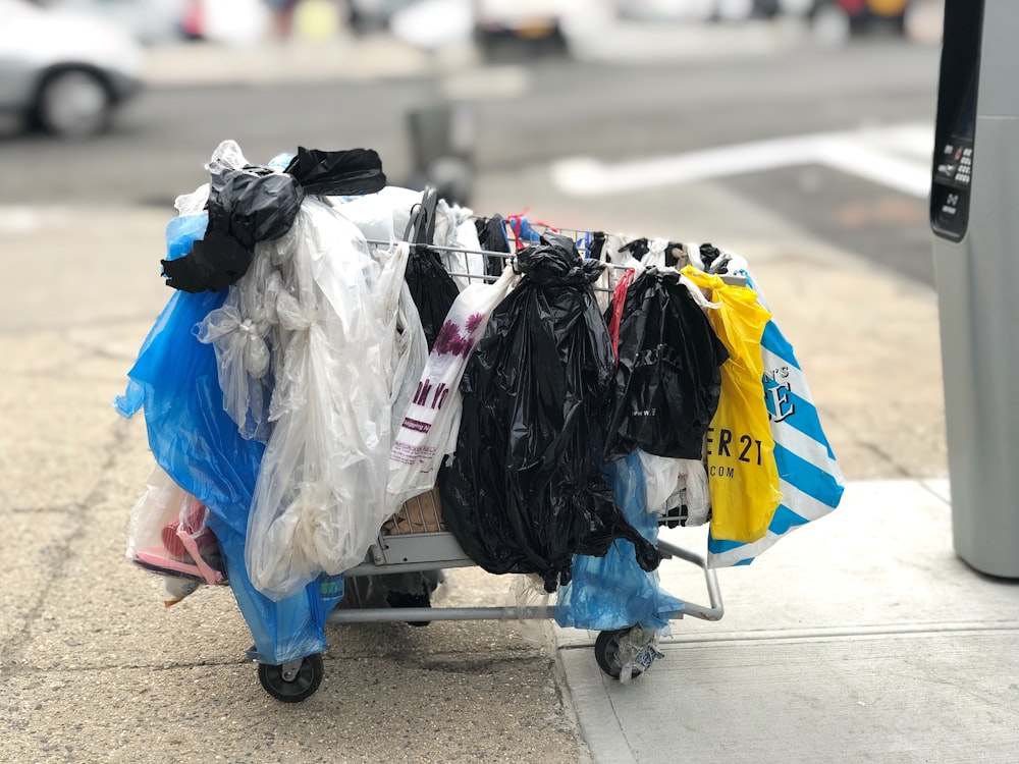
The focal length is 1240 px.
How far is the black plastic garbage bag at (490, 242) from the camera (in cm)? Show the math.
Opposite edges: (486, 217), (499, 276)
Real span: about 18.0 cm
Span in the image = sqrt((499 - 486)^2 + (276 - 217)^2) = 60 px
Depth = focal length * real span / span in the image = 1240 * 18.0 / 60 = 372.0 cm
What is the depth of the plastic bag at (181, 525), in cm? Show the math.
Opposite edges: (158, 466), (158, 574)
Real span: about 29.1 cm
Span in the image = 574 - 466 = 108 px
Depth = focal length * real span / span in the image = 1240 * 29.1 / 108 = 334.1 cm
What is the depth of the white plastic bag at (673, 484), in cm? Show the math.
Opposite edges: (685, 459), (685, 526)
Real span: about 18.0 cm
Span in the image = 526 - 459 = 67 px
Depth = focal length * real span / span in the image = 1240 * 18.0 / 67 = 333.1 cm
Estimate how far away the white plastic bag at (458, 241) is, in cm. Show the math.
Opposite edges: (443, 199), (463, 290)
Real span: about 26.3 cm
Span in the image = sqrt((463 - 443)^2 + (290 - 199)^2) = 93 px
Depth = focal length * real span / span in the image = 1240 * 26.3 / 93 = 350.7 cm
